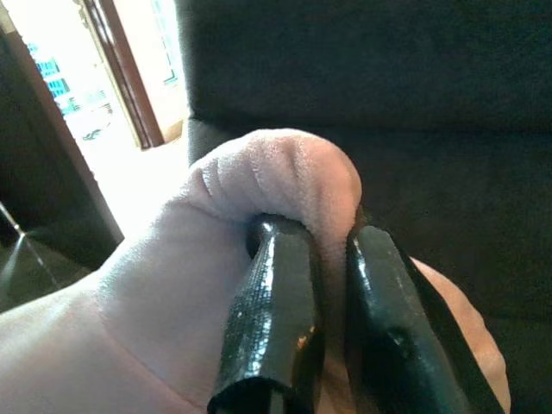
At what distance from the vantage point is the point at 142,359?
3.99 inches

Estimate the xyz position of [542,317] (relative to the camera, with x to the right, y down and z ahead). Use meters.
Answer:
(0.290, 0.130, 0.377)

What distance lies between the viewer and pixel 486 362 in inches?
3.75

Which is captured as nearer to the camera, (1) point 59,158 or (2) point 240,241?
(2) point 240,241

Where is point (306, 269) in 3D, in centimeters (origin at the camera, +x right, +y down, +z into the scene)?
(0.6, 1.3, 6.6)

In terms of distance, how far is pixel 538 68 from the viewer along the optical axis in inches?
12.16

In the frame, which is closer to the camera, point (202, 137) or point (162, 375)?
point (162, 375)

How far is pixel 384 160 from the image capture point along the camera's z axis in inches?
15.98

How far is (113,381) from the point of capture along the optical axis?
0.327 ft

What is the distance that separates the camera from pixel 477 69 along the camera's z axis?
32.7 centimetres

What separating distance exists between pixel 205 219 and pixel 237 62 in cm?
38.5

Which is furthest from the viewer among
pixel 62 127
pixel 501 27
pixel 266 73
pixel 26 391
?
pixel 62 127

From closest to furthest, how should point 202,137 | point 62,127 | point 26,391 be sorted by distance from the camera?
point 26,391 < point 202,137 < point 62,127

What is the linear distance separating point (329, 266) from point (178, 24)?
1.561ft

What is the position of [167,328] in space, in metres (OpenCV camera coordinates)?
(-0.032, 0.038, 0.102)

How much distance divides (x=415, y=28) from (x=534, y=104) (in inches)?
5.20

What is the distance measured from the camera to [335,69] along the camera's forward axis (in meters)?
0.38

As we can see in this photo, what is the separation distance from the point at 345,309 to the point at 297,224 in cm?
2.2

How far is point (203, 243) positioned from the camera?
0.346 feet

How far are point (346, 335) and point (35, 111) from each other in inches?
40.76

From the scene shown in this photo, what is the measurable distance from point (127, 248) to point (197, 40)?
1.394ft

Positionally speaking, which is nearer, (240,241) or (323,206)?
(323,206)

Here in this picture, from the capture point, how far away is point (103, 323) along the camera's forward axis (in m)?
0.10
